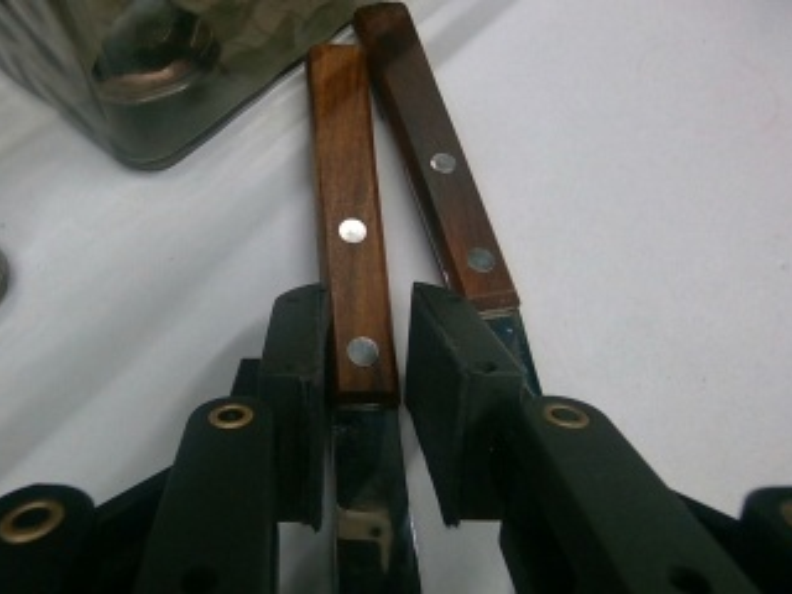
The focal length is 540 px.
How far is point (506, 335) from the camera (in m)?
0.110
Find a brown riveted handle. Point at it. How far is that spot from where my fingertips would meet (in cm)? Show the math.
Where the fingertips would meet: pixel (365, 332), depth ~ 11.4 cm
Brown riveted handle: pixel (459, 228), depth ~ 11.7 cm
Forward = object depth - fingertip depth = 11.7 - 11.4 = 0.3 cm
Right of the fingertips ~ 2.1 cm
Down from the fingertips ~ -2.2 cm
Total distance = sqrt(forward**2 + right**2 + down**2) = sqrt(0.3**2 + 2.1**2 + (-2.2)**2) = 3.1 cm
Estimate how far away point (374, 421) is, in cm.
8.7
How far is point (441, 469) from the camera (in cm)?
7.7
